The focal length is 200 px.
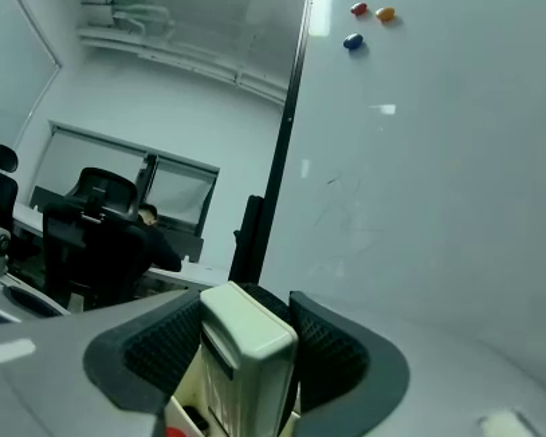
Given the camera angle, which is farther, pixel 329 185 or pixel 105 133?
pixel 105 133

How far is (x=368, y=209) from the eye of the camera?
17.4 cm

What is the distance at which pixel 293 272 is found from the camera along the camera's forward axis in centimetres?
20.6

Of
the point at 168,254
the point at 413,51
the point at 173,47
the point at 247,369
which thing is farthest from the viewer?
the point at 173,47

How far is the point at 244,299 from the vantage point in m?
0.098

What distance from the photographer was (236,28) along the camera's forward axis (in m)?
1.705

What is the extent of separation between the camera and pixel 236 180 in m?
2.108

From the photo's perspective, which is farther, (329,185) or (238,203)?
(238,203)

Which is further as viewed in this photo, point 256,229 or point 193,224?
point 193,224

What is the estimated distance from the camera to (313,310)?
82 millimetres

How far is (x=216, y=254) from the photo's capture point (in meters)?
2.019

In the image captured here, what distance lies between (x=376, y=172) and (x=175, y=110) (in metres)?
2.314

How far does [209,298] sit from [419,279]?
0.146 meters

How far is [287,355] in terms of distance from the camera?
0.264 feet

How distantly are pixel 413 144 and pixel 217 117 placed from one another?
2258 millimetres

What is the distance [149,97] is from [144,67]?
439mm

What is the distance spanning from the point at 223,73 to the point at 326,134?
221.7cm

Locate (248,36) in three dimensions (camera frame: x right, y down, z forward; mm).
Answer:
(-228, -2099, 1803)

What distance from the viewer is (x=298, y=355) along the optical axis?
0.087 m

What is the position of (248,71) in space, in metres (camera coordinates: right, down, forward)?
(-0.222, -1.530, 1.785)

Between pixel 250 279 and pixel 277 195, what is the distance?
10.6cm

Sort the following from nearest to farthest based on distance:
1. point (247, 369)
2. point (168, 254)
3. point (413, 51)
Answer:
point (247, 369) < point (413, 51) < point (168, 254)

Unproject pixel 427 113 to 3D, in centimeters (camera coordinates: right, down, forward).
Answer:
(14.7, -9.3, 15.3)
